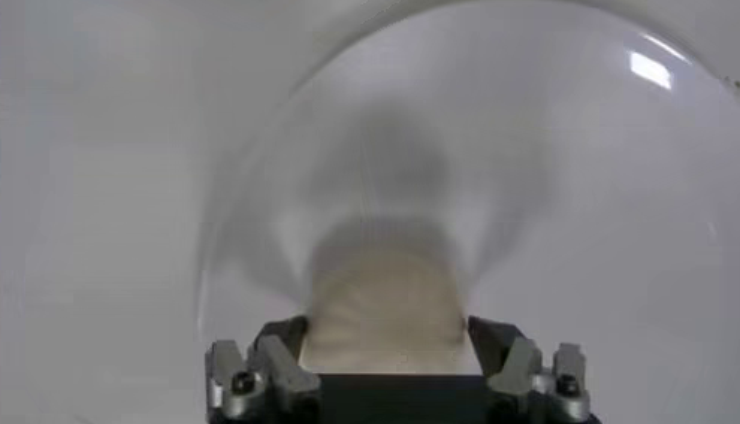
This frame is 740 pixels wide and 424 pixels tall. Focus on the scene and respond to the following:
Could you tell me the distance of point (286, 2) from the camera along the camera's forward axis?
0.26m

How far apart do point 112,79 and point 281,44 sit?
0.09 m

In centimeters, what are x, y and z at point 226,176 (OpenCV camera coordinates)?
(-7.4, -1.8, 25.2)

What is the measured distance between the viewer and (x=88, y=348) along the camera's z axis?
245 millimetres

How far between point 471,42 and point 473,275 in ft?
0.39

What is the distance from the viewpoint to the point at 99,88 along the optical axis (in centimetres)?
24.6

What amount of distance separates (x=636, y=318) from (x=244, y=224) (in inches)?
8.51

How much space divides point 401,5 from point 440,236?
0.409 feet

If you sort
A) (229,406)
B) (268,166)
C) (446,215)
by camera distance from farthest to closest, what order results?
1. (446,215)
2. (268,166)
3. (229,406)

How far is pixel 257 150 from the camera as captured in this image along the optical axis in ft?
0.75

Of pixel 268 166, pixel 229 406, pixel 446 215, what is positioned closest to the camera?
pixel 229 406

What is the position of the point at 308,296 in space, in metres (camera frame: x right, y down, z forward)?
(-0.031, 0.042, 0.246)

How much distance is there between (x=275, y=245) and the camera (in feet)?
0.78

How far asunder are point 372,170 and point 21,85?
0.18m

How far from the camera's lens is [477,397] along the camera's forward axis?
0.15 m

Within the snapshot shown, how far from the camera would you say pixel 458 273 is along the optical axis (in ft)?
0.85

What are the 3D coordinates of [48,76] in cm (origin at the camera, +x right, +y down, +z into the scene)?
(-16.2, -6.8, 24.4)

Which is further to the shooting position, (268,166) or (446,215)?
(446,215)

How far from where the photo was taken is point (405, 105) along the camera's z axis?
0.24 m

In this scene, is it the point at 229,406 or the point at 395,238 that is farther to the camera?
the point at 395,238

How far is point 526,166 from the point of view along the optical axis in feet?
0.85

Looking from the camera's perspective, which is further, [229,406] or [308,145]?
[308,145]

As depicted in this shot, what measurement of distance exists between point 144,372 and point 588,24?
0.926 ft
